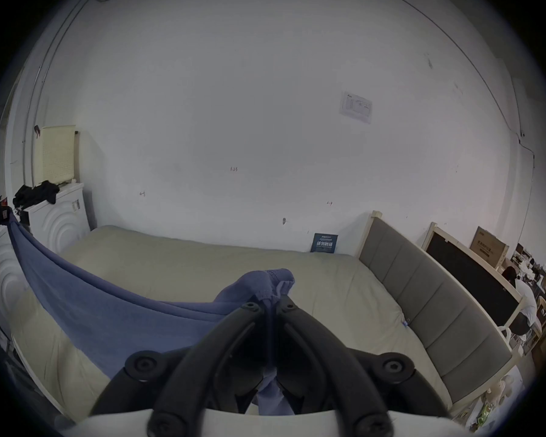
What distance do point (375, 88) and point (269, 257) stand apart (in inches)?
50.83

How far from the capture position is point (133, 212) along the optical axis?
3.218 ft

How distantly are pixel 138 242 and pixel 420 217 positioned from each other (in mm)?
2126

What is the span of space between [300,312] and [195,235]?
112.1 cm

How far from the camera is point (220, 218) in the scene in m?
1.04

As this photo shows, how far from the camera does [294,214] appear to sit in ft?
3.46

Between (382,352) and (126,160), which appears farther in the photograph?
(126,160)

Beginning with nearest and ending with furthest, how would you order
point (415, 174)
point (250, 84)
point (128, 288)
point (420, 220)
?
point (128, 288) → point (250, 84) → point (415, 174) → point (420, 220)

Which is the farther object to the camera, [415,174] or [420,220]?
[420,220]

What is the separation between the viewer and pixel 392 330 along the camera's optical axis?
1.660ft

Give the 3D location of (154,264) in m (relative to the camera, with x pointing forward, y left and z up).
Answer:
(0.733, 0.610, -0.232)

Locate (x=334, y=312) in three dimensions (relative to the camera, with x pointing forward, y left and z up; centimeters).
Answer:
(63.4, -26.0, -39.7)

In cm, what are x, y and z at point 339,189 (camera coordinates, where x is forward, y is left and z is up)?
(101.0, -41.4, 17.9)

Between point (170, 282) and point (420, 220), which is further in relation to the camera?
point (420, 220)

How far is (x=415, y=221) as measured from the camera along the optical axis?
112.4 cm

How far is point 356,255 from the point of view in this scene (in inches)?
45.47

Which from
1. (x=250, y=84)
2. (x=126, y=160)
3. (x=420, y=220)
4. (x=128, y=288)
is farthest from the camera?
(x=420, y=220)

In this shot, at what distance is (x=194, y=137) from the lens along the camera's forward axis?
85.8 centimetres

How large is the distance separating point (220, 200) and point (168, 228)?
43.4cm

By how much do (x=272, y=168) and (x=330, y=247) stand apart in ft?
2.16

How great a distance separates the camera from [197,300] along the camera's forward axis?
0.60m

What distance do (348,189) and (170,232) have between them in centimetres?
121.0

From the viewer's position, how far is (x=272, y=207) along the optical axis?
102.9cm
